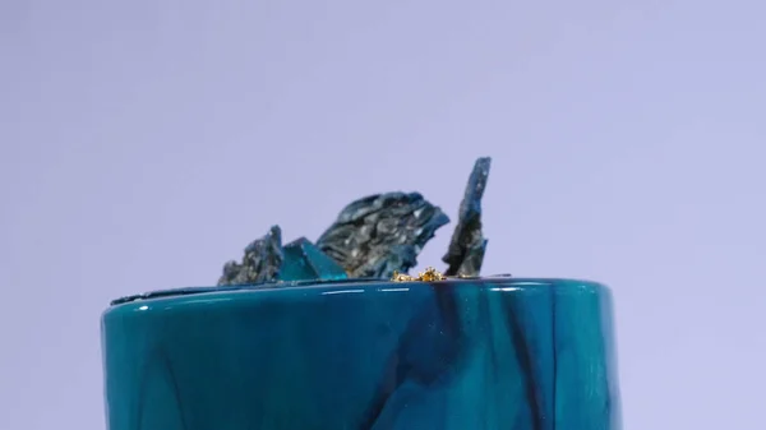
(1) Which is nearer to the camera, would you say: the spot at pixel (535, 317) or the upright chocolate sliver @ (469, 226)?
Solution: The spot at pixel (535, 317).
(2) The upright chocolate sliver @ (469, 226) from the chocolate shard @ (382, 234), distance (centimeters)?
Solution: 3.4 cm.
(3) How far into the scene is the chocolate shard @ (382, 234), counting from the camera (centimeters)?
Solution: 51.5 cm.
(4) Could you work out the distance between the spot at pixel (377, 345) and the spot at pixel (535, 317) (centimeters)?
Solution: 4.0 cm.
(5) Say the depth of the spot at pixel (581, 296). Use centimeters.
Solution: 39.2 cm.
